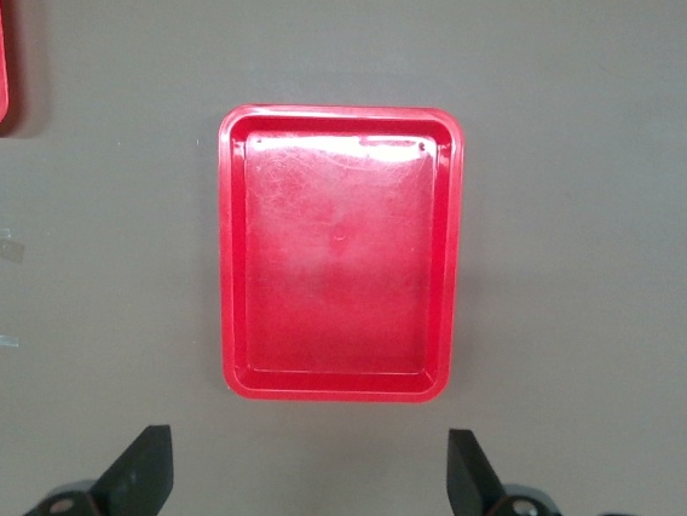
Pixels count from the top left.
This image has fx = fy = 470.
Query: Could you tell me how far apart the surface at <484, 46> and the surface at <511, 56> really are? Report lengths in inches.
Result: 1.3 in
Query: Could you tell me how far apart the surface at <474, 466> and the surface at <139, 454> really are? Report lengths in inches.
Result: 3.6 in
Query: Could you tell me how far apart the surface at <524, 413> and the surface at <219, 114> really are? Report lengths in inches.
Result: 20.3 in
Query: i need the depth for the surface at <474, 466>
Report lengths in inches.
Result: 4.8 in
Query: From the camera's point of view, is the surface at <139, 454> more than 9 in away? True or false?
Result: false
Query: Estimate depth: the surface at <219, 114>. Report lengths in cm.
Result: 53.3 cm
